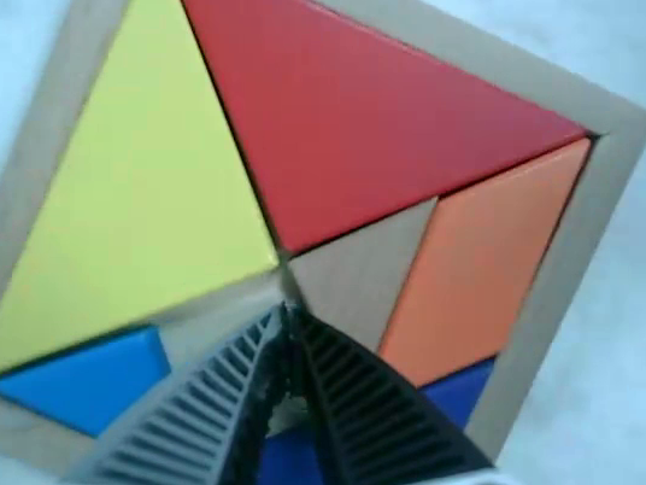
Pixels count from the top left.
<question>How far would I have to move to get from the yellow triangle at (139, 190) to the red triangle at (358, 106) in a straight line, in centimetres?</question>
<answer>5.3</answer>
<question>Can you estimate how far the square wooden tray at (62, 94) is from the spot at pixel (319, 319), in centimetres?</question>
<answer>7.6</answer>
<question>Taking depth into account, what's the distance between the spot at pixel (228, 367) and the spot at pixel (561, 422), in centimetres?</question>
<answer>8.0</answer>
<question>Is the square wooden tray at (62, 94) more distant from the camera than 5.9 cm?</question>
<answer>Yes.</answer>
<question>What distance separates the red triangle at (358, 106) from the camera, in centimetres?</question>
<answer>12.0</answer>
